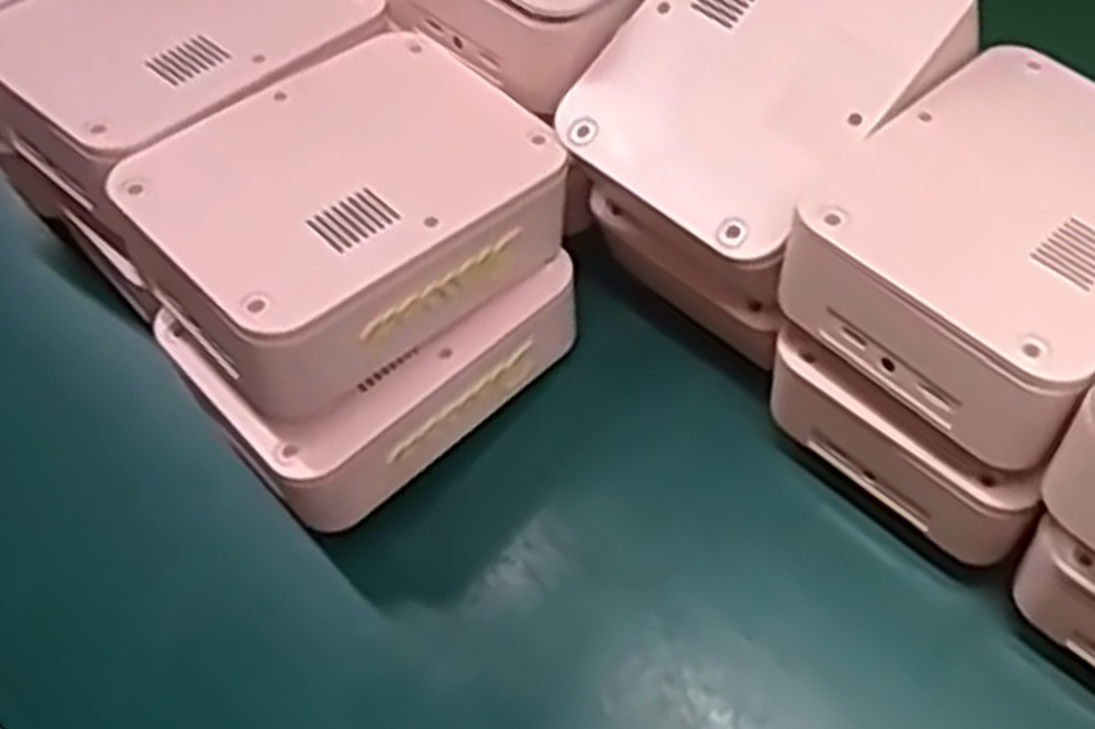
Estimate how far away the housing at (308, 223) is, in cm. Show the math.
Edges: (179, 323), (513, 100)
Real size ≈ 13.7 cm
Size in the image = sqrt((513 - 179)^2 + (323 - 100)^2) = 402 px
Focal length ≈ 1190 px
Depth = focal length * real size / size in the image = 1190 * 13.7 / 402 = 40.6 cm
